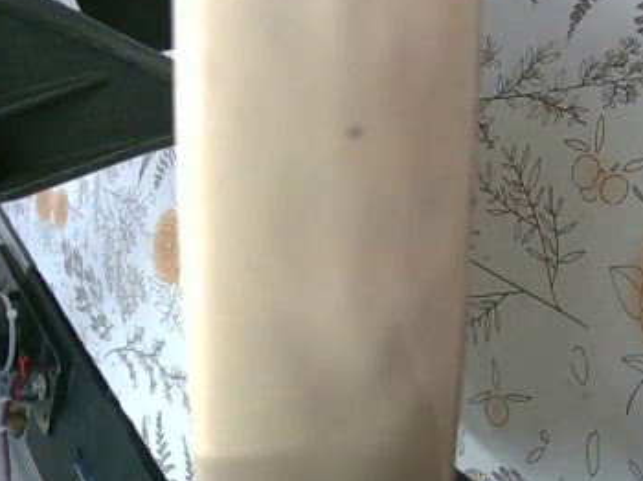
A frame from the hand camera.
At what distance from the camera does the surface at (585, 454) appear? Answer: ~19.4 centimetres
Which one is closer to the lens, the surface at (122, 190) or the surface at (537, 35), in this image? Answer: the surface at (537, 35)
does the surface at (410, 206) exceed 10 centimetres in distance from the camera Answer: no
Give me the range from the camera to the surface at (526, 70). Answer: ~22.0 centimetres
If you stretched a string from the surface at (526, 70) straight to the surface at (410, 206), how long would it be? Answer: ~18.2 centimetres
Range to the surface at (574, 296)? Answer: ~20.1 centimetres
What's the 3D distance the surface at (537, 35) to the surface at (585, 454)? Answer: ~12.3 centimetres
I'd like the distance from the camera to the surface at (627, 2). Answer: ~19.5 centimetres
